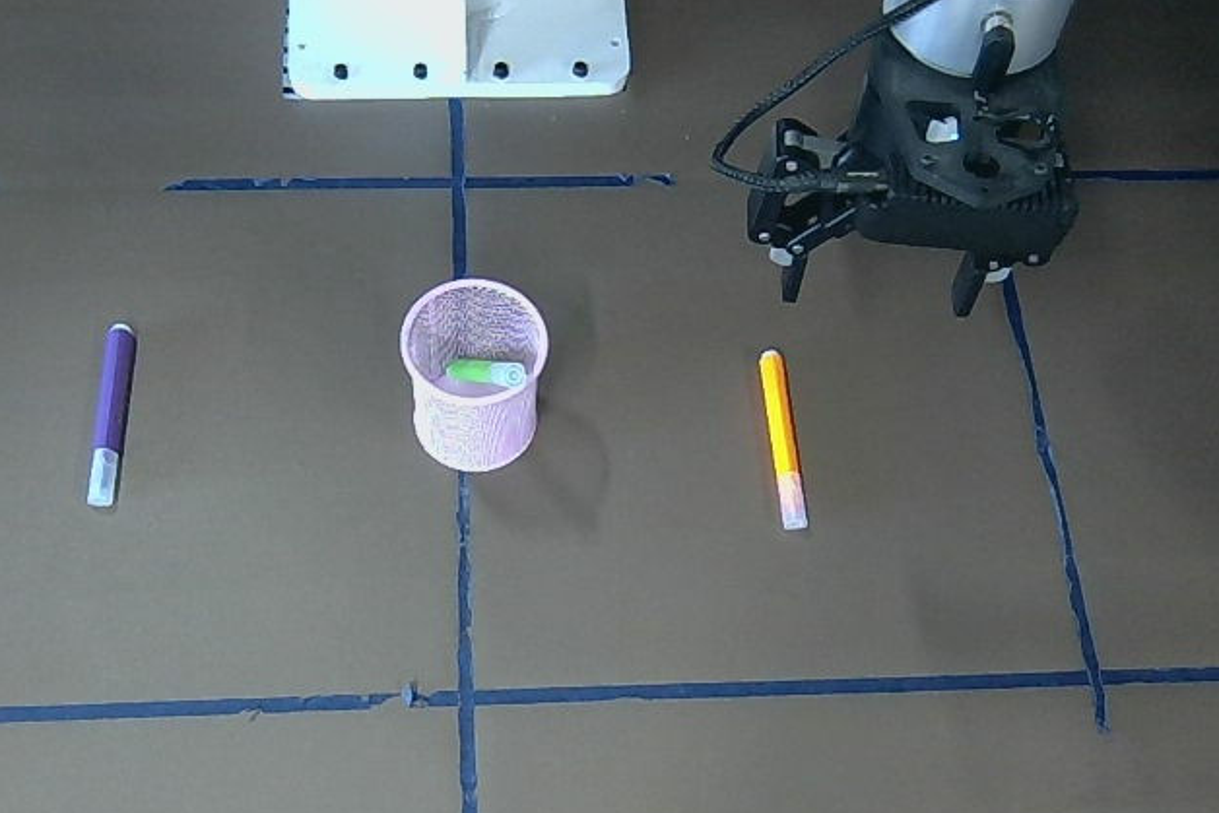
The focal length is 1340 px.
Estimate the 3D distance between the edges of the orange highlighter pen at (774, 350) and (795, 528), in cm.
13.2
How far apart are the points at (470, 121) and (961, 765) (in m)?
0.59
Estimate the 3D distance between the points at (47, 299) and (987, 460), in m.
0.66
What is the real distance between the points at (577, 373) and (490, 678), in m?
0.23
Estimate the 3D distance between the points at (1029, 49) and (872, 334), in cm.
42.3
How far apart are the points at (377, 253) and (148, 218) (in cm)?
16.8
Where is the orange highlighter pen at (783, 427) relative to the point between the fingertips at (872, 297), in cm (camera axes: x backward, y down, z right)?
-19.4, 5.4, -1.5
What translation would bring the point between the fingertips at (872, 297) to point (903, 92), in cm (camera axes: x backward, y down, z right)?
16.4, -5.6, -2.5
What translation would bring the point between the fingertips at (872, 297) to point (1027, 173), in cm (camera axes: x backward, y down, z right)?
18.7, -1.6, 1.8
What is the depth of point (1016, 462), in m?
0.92
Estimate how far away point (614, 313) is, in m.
0.96
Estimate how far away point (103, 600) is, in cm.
85.0
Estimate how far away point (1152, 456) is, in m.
0.93
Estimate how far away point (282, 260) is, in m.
0.96
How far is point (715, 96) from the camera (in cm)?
104.5
